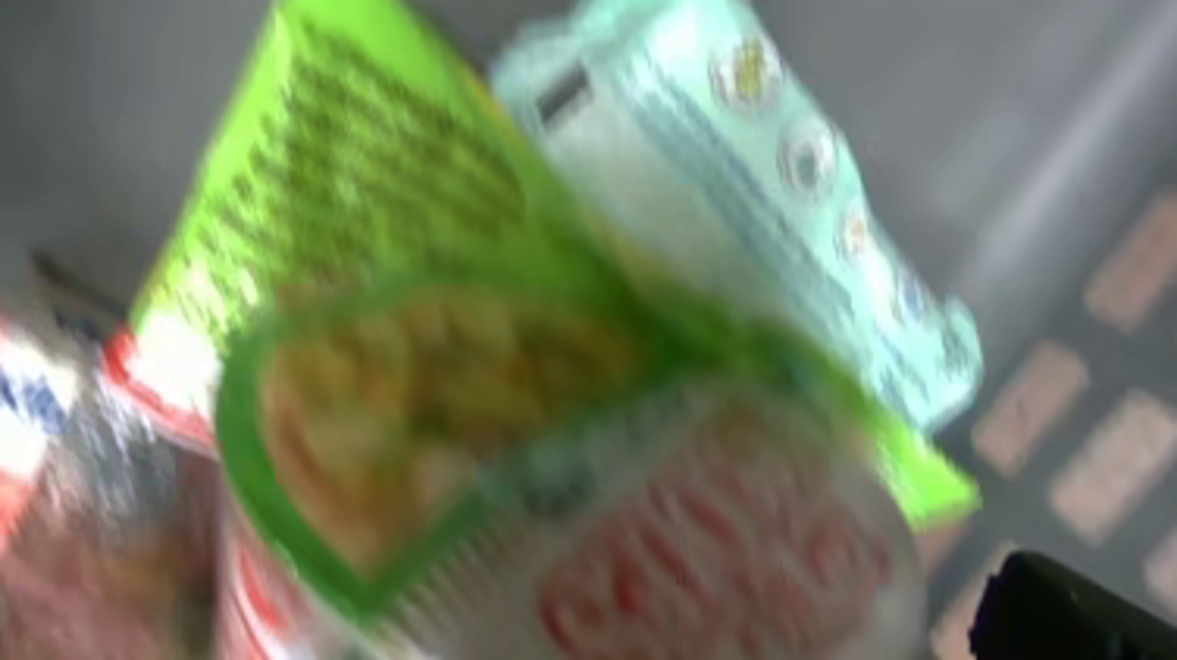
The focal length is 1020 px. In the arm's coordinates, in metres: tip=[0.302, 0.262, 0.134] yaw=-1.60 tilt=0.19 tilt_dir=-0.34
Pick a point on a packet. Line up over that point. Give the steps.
Packet: pixel (668, 111)
Where the gripper would land: (441, 261)
Gap right in the image ≈ 0.037 m
Gap up in the image ≈ 0.035 m
Image right, in the arm's axes = (cos(yaw), sin(yaw)) = (cos(-1.60), sin(-1.60)) = (-0.029, -1.000)
Image up, in the arm's axes = (-sin(yaw), cos(yaw)) = (1.000, -0.029)
Move = gap right × image right + gap up × image up = 0.037 × (-0.029, -1.000) + 0.035 × (1.000, -0.029) = (0.034, -0.038) m
Goal = tip + move = (0.302, 0.262) + (0.034, -0.038) = (0.336, 0.224) m
Distance to move = √(0.034² + (-0.038)²) = 0.051 m
Lined up to begin with (within 0.02 m)? 0.051 ≥ 0.02, so no
